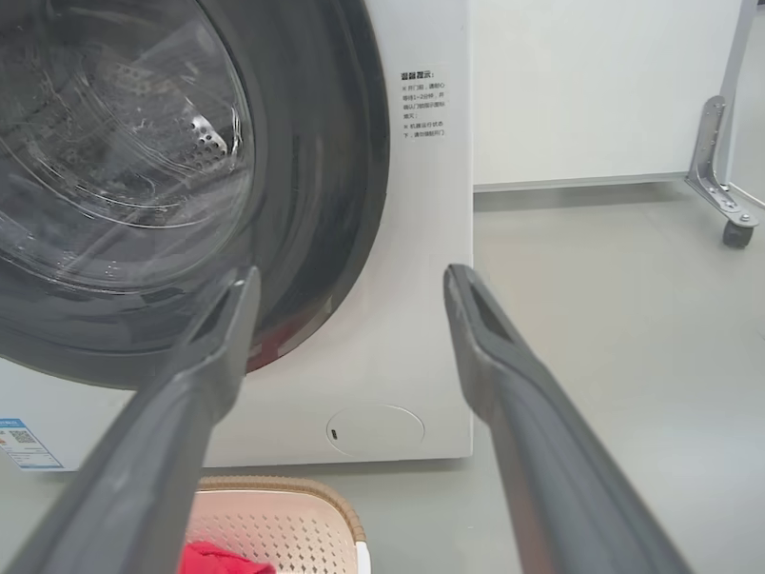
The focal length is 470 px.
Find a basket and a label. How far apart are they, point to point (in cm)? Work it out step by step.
Basket: pixel (277, 520), depth ≈ 46.7 cm
Label: pixel (425, 89), depth ≈ 33.3 cm
Offset in the image plane ≈ 40.5 cm
Depth offset = 46.7 - 33.3 = 13.4 cm
Total distance = √(offset in the image plane² + depth offset²) = √(40.5² + 13.4²) = 42.7 cm
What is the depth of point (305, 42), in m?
0.299
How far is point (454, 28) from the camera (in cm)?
31.1
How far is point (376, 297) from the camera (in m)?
0.437
